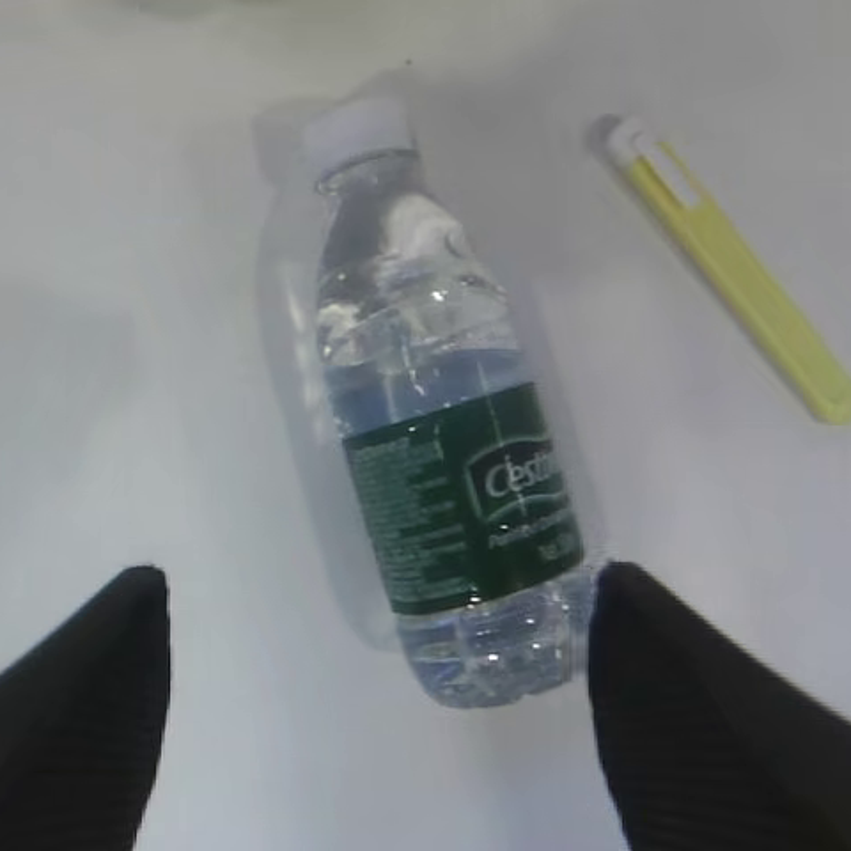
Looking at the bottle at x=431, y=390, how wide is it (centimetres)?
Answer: 5.7 cm
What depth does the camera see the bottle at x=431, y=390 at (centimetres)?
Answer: 23.6 cm
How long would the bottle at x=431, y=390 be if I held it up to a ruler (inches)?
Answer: 6.8 in
